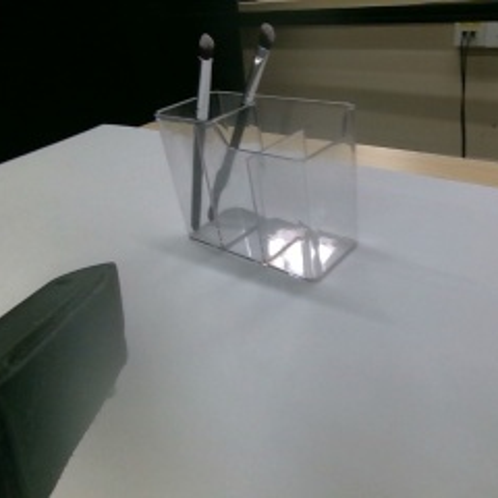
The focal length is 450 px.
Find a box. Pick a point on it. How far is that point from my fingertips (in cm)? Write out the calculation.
Where the fingertips would meet: pixel (335, 274), depth ≈ 11.2 cm
Box: pixel (266, 181), depth ≈ 27.1 cm
Forward = object depth - fingertip depth = 27.1 - 11.2 = 15.9 cm
Right of the fingertips ≈ -2.9 cm
Down from the fingertips ≈ -4.6 cm
Total distance = √(forward² + right² + down²) = √(15.9² + (-2.9)² + (-4.6)²) = 16.8 cm
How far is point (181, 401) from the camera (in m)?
0.224
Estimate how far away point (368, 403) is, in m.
0.213
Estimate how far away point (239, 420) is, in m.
0.211
